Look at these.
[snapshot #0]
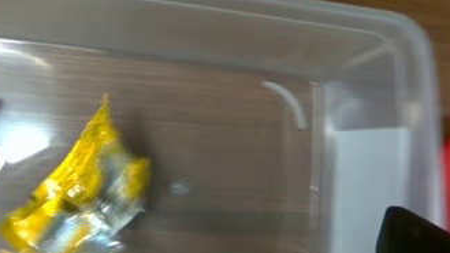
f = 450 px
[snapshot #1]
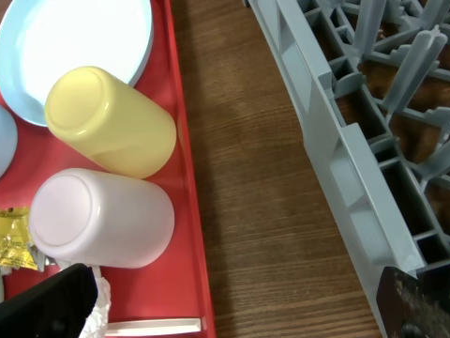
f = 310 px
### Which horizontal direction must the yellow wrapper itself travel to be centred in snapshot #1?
right

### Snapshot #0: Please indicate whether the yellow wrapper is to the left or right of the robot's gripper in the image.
left

